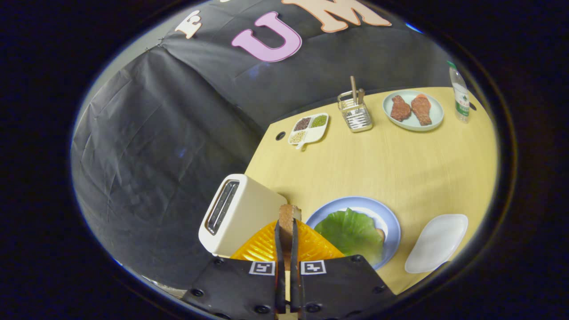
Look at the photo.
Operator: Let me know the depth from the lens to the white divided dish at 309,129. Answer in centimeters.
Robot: 51.0 centimeters
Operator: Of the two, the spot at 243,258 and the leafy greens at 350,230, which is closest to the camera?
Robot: the spot at 243,258
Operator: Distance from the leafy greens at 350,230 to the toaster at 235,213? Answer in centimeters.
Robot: 22.1 centimeters
